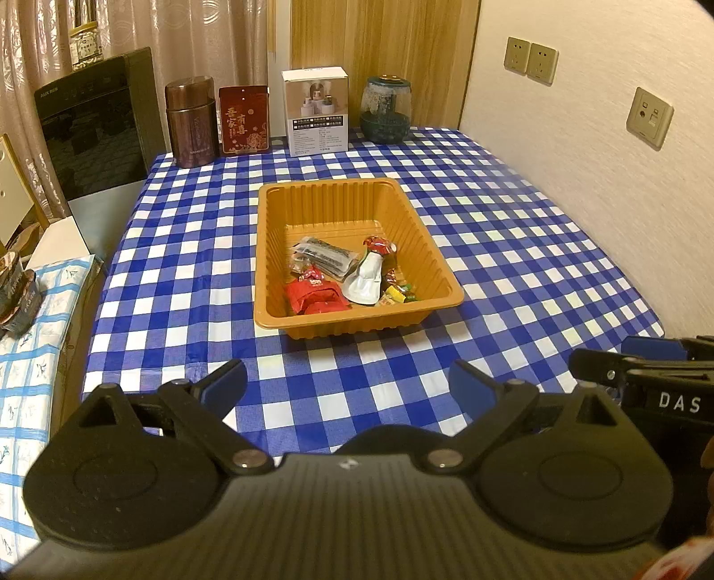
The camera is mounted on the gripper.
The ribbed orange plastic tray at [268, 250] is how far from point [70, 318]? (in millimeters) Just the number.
720

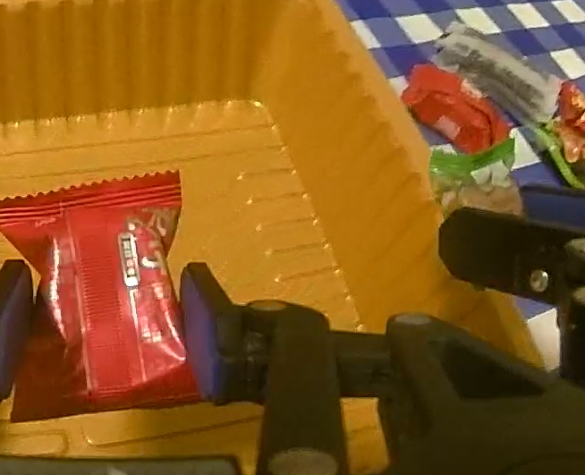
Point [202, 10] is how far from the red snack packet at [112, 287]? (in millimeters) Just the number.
198

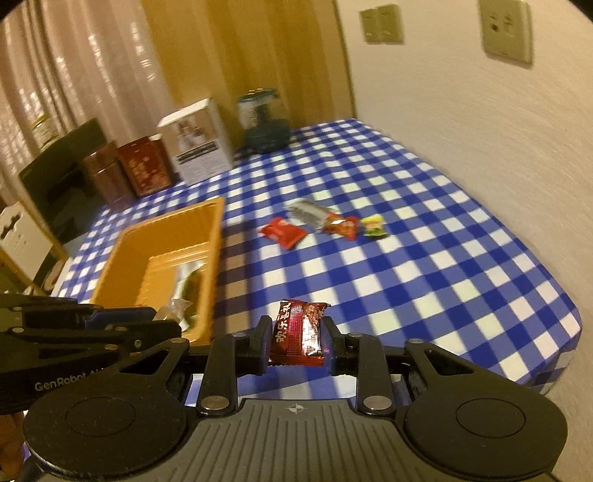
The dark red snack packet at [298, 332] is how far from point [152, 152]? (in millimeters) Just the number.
646

